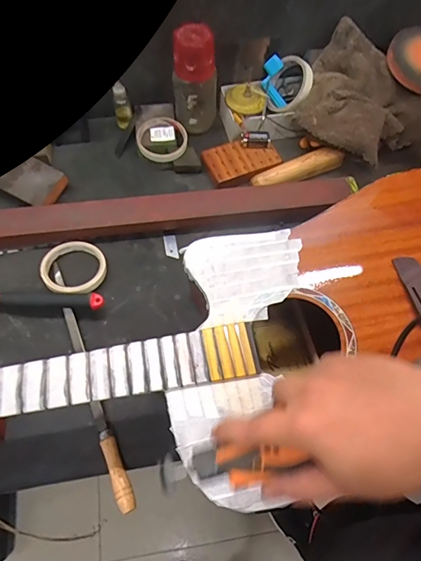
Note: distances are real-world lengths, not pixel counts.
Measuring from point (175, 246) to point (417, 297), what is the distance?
341mm

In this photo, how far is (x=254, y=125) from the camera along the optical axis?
659mm

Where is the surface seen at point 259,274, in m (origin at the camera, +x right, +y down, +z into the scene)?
(0.058, -0.007, 0.456)

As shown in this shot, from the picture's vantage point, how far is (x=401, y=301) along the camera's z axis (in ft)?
1.444

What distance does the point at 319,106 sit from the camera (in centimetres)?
61.8

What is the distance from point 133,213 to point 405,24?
0.549 m

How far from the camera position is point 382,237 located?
0.474 meters

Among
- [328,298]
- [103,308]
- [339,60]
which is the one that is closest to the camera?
[328,298]

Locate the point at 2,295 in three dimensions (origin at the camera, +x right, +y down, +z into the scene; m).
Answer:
(-0.285, 0.020, 0.531)

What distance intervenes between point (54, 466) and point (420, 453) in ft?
1.368

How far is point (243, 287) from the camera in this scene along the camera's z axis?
0.448 m

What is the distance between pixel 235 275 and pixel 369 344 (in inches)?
6.52

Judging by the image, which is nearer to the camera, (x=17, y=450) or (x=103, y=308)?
(x=17, y=450)

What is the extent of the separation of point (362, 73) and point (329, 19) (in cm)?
10.1

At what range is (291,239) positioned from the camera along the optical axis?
0.475m

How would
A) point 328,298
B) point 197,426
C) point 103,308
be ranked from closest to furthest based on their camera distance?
point 197,426 → point 328,298 → point 103,308

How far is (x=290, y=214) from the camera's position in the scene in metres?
0.620

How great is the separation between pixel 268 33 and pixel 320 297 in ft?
1.515

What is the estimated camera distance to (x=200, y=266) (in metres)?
0.462

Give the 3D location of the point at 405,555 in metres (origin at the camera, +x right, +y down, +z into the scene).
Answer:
(0.123, 0.174, 0.243)

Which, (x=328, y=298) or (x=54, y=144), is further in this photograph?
(x=54, y=144)

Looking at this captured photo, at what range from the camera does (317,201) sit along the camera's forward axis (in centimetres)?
62.0
